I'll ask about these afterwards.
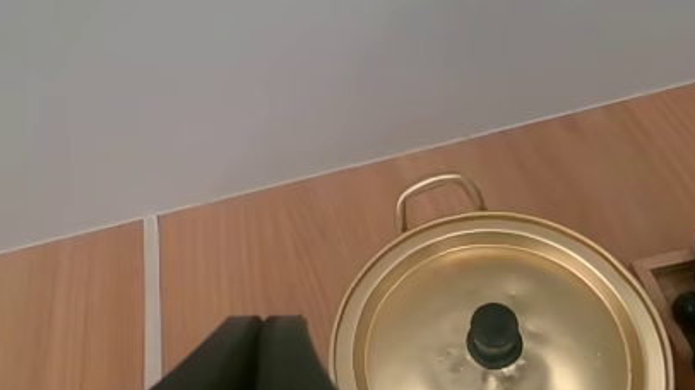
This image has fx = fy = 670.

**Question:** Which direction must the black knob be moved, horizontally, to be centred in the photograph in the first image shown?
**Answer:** left

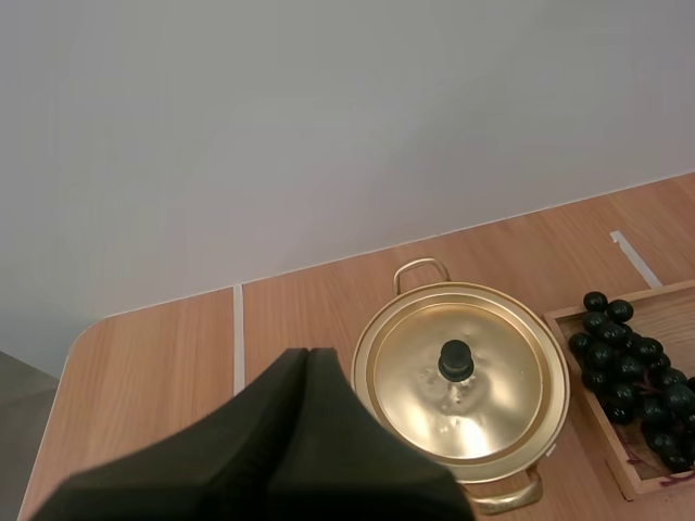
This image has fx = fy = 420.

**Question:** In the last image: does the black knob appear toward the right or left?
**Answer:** right

